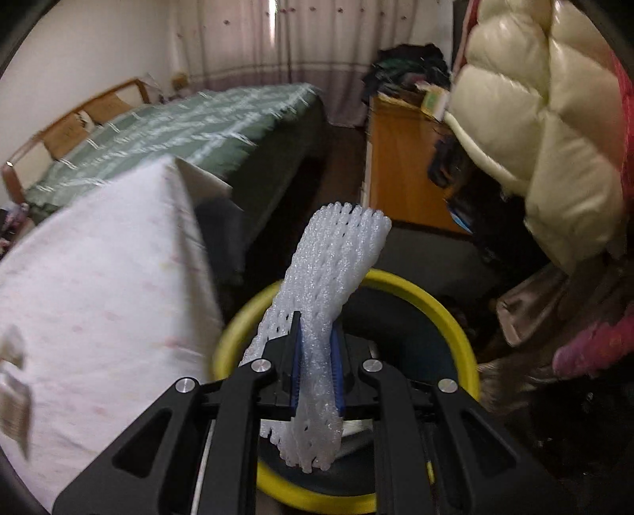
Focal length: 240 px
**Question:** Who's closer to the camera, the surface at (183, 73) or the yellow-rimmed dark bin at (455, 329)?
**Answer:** The yellow-rimmed dark bin at (455, 329) is in front.

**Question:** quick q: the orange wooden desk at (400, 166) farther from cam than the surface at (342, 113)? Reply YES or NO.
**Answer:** NO

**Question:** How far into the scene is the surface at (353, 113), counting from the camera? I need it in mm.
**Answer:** Maybe 2309 mm.

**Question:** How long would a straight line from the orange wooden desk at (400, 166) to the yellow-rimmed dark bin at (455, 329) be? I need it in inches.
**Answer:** 23.8 in or so.

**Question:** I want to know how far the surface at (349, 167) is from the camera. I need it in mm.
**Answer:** That's 1878 mm.

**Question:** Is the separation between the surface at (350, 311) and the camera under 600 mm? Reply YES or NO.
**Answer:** YES

